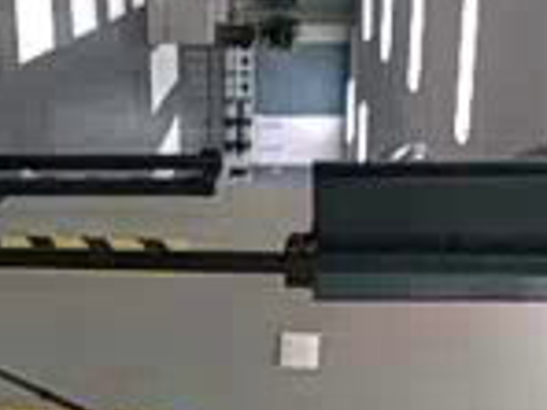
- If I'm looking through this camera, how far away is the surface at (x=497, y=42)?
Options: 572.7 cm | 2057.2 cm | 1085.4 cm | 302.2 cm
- 572.7 cm
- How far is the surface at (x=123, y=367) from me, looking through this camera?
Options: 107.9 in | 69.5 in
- 107.9 in
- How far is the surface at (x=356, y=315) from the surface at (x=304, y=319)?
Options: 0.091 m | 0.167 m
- 0.167 m
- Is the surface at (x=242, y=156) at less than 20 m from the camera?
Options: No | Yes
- Yes
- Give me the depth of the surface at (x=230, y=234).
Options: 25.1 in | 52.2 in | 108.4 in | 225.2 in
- 108.4 in
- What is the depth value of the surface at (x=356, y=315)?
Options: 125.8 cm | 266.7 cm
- 266.7 cm
